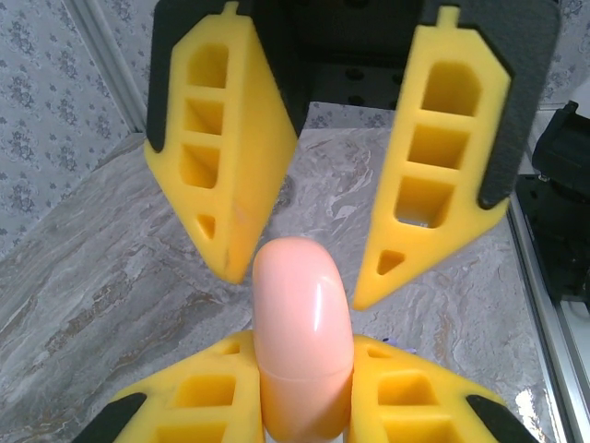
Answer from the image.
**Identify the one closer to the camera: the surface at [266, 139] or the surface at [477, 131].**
The surface at [477, 131]

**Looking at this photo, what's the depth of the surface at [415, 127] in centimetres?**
~7.5 centimetres

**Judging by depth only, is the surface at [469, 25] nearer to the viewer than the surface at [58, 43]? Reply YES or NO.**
YES

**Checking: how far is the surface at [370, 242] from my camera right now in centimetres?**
~7.9 centimetres

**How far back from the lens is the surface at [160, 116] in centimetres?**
~8.9 centimetres

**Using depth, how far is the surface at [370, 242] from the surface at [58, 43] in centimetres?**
~79.8 centimetres

